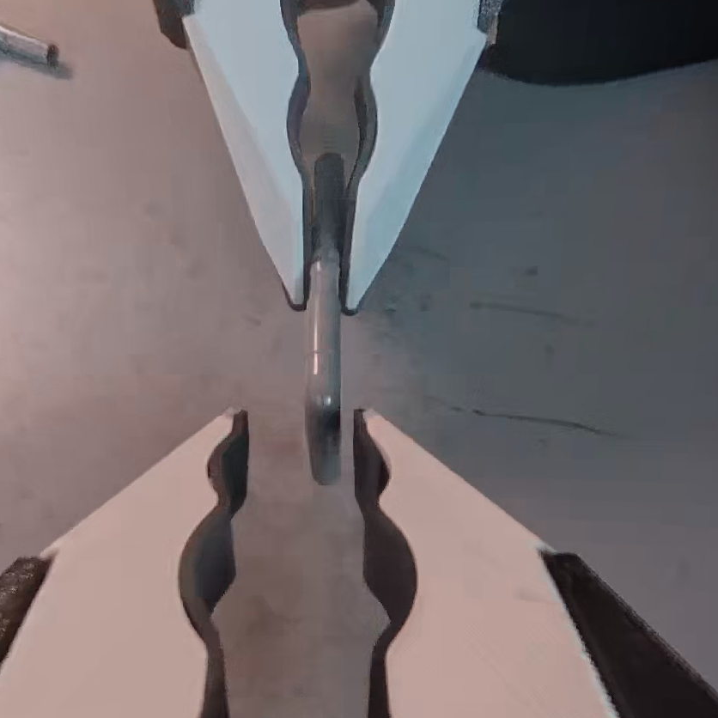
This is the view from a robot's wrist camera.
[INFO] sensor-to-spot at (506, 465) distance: 189mm.
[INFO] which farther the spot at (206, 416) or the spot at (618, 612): The spot at (206, 416).
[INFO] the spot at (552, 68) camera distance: 271mm.
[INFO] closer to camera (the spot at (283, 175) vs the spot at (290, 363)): The spot at (283, 175).
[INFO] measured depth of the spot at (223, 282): 212mm.
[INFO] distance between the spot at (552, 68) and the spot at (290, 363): 150mm.
